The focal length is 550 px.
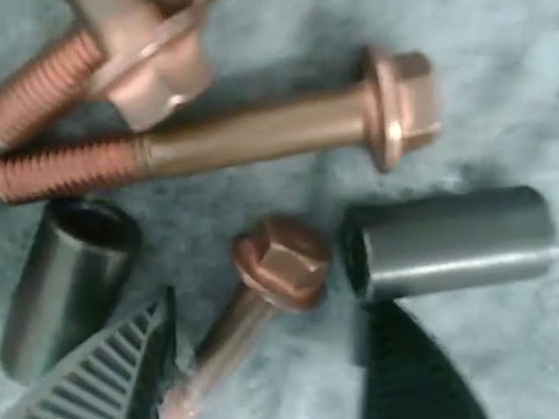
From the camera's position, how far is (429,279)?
11.2 cm

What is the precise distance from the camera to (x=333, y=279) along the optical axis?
125mm

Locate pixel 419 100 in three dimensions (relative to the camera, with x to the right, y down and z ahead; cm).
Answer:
(2.4, -1.9, 10.0)

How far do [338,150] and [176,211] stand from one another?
0.035 metres

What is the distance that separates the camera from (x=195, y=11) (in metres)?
0.089

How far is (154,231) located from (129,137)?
23mm

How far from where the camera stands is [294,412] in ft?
0.459

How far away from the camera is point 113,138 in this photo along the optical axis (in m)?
0.100

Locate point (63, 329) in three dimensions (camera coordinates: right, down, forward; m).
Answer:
(-0.044, 0.024, 0.108)

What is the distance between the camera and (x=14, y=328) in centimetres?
10.9

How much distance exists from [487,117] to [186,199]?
0.198 feet

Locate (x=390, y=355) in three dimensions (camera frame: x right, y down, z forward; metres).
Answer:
(0.022, 0.029, 0.112)

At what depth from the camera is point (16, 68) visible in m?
0.096

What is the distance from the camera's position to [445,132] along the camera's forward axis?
0.111 meters

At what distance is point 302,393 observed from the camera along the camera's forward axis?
138 millimetres

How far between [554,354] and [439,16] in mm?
92

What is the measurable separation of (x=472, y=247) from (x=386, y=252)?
17mm

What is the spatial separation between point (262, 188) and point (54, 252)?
0.042 m
